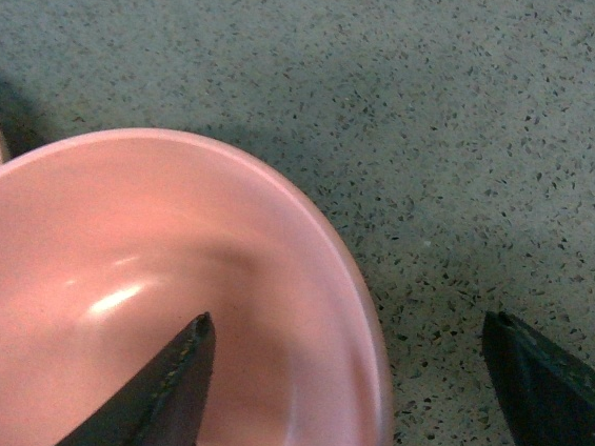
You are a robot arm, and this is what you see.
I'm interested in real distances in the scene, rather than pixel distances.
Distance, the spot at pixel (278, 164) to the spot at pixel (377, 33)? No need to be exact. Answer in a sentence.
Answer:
The segment joining the spot at pixel (278, 164) and the spot at pixel (377, 33) has a length of 7 centimetres.
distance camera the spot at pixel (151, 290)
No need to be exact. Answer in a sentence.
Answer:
The distance from the camera to the spot at pixel (151, 290) is 15 centimetres.
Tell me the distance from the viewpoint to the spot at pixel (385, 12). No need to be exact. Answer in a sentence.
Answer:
The distance from the camera to the spot at pixel (385, 12) is 18 centimetres.
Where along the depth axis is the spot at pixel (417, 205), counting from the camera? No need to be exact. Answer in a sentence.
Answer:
The range from the camera to the spot at pixel (417, 205) is 15 centimetres.
